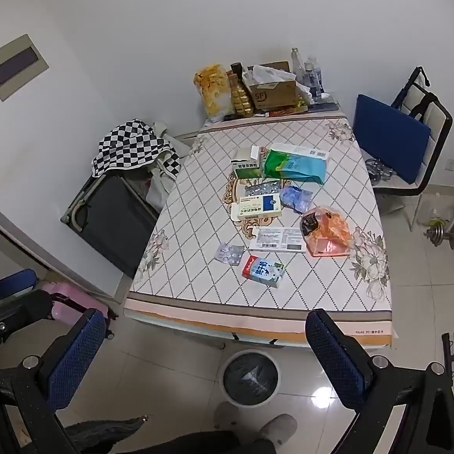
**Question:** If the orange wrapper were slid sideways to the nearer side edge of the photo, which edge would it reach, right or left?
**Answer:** right

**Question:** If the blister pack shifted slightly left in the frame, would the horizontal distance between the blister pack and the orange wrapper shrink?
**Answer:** no

